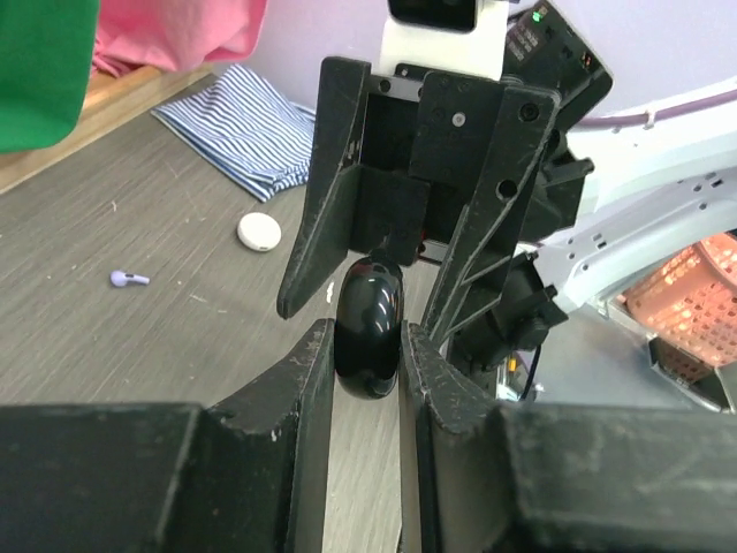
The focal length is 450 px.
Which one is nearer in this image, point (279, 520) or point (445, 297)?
point (279, 520)

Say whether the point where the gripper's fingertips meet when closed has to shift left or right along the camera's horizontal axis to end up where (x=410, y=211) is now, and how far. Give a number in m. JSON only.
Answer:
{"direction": "right", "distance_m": 0.024}

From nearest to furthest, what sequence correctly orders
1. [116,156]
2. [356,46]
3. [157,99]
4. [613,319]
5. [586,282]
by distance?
[586,282] < [116,156] < [157,99] < [356,46] < [613,319]

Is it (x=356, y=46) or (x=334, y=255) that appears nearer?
(x=334, y=255)

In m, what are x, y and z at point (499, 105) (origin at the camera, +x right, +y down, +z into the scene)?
(0.057, -0.075, 0.196)

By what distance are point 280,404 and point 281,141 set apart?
2.022 feet

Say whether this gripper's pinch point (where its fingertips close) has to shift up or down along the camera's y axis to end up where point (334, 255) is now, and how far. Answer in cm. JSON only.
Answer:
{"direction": "up", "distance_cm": 2.9}

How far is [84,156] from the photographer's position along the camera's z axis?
48.7 centimetres

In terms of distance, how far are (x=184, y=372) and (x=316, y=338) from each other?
0.315 meters

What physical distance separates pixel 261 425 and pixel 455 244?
0.428 feet

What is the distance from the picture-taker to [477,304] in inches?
8.60

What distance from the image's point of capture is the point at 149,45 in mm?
560

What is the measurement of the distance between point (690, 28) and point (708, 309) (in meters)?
0.472

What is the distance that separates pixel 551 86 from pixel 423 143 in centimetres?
9.1

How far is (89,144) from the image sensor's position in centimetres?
50.0

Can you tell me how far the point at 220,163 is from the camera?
574 millimetres

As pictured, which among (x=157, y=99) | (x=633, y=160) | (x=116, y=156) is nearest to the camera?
(x=633, y=160)

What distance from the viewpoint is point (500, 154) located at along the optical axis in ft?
0.609

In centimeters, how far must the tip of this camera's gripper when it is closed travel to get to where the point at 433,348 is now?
3.9

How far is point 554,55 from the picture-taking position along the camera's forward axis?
0.241m

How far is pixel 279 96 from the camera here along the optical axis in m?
0.702

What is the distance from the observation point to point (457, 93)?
0.663ft

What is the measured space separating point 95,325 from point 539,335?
0.426m

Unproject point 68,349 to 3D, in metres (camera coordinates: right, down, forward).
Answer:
(-0.243, 0.058, 0.362)

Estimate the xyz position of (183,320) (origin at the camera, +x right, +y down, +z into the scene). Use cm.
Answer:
(-17.5, 4.0, 42.4)

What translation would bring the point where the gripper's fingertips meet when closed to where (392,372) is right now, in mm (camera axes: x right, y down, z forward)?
(10, 13, -8)

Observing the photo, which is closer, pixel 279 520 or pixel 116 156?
pixel 279 520
